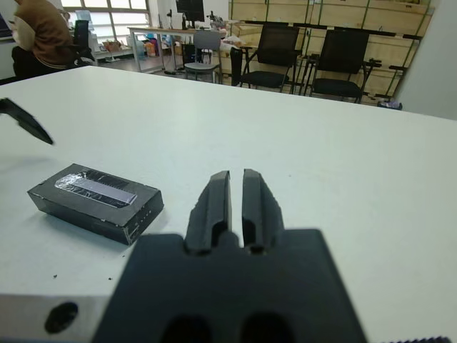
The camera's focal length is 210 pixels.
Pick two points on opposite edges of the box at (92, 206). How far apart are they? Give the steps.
Physical size ~ 6.3 cm
Opposite edges: (84, 229), (105, 173)
Apparent size = sqrt((105 - 84)**2 + (229 - 173)**2) = 60 px
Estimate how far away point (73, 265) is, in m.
0.174
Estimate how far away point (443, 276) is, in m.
0.182
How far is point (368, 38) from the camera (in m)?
2.081
